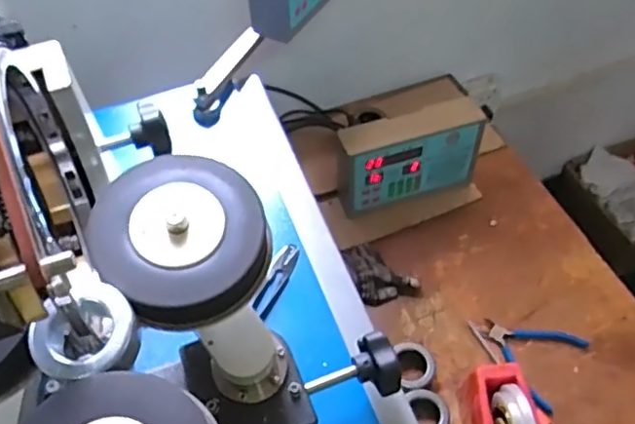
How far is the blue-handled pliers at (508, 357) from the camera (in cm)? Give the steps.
Edge pixels: (485, 319), (552, 413)
Physical size across the line of sight ≈ 16.4 cm
Apparent size = √((552 - 485)² + (413 - 319)²) = 115 px
Focal length ≈ 600 px
Distance from the camera = focal length · physical size / apparent size = 600 · 16.4 / 115 = 85.6 cm
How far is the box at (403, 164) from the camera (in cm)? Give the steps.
Edge pixels: (338, 174), (482, 136)
Physical size across the line of sight ≈ 24.3 cm
Apparent size = √((482 - 338)² + (174 - 136)²) = 149 px
Distance from the camera = focal length · physical size / apparent size = 600 · 24.3 / 149 = 97.9 cm
